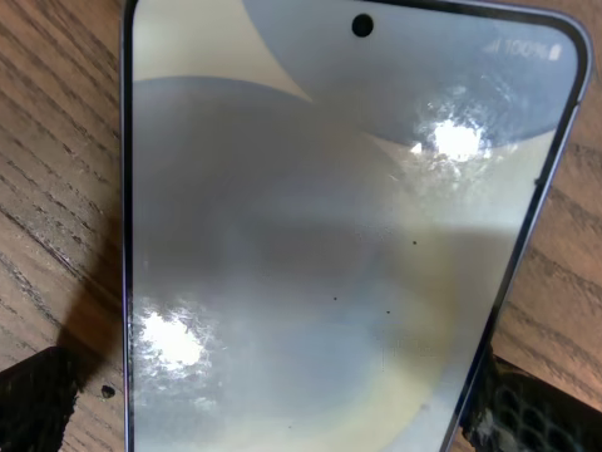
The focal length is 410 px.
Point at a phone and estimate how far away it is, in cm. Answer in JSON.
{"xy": [345, 127], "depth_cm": 7.5}
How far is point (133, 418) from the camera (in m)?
0.100
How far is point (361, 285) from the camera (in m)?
0.086
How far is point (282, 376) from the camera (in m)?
0.094
